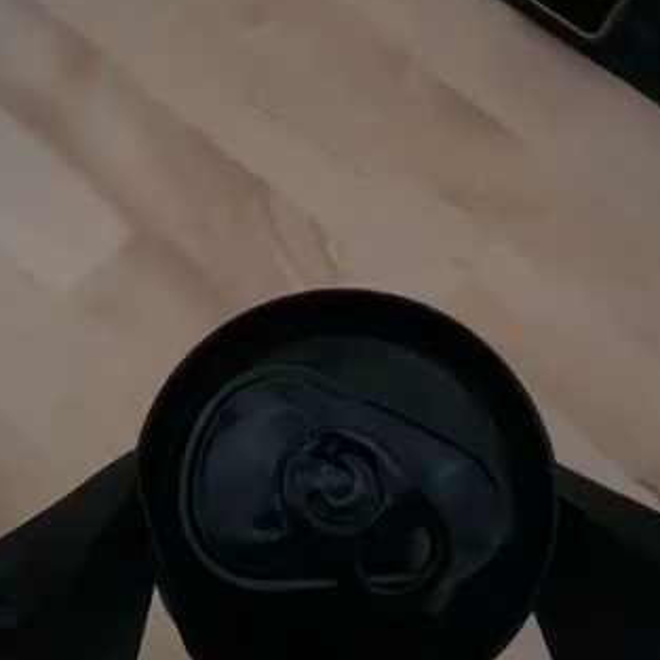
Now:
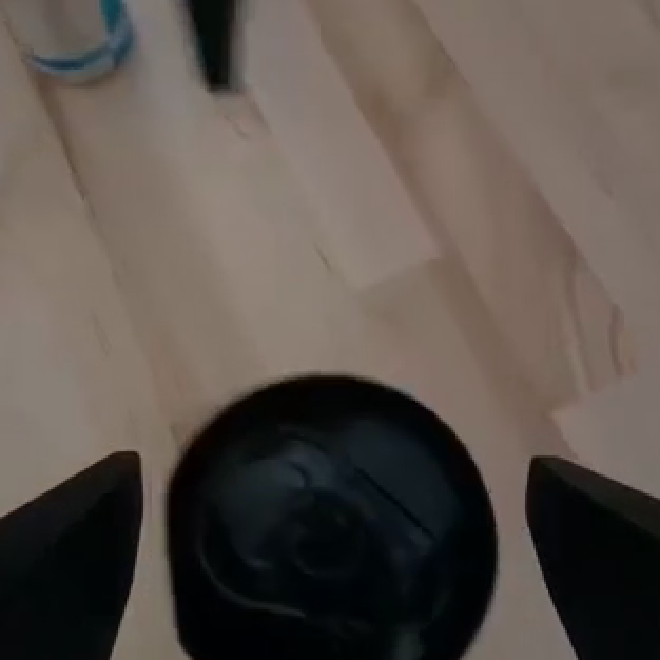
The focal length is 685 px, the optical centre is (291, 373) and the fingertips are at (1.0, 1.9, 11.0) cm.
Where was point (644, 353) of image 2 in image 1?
[357, 255]
